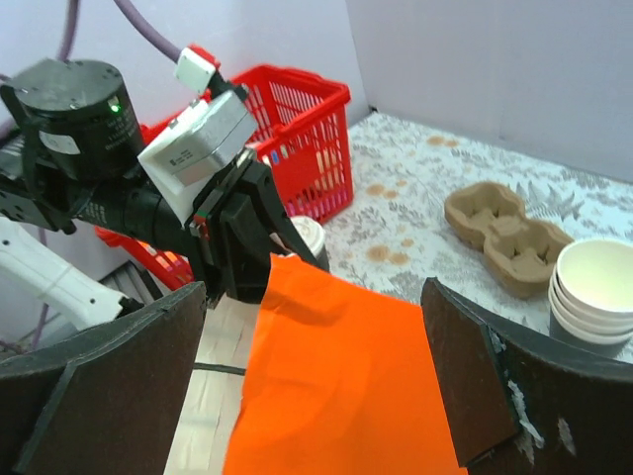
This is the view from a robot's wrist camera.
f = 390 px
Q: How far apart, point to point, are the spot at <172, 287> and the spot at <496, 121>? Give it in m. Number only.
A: 0.707
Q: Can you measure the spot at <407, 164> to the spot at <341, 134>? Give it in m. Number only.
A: 0.228
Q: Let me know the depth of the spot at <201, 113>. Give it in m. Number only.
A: 0.186
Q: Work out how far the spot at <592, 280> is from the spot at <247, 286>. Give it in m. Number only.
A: 0.328
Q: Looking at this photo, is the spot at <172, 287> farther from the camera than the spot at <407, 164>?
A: nope
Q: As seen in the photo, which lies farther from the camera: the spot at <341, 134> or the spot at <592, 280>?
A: spot at <341, 134>
